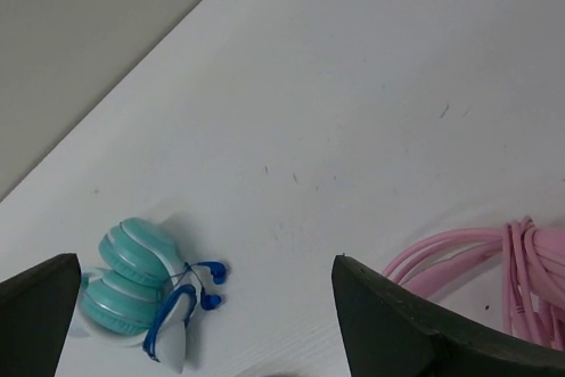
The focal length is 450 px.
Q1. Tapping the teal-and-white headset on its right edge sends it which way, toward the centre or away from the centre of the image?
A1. Away from the centre.

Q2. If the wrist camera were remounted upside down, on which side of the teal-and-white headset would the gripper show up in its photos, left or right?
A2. Left.

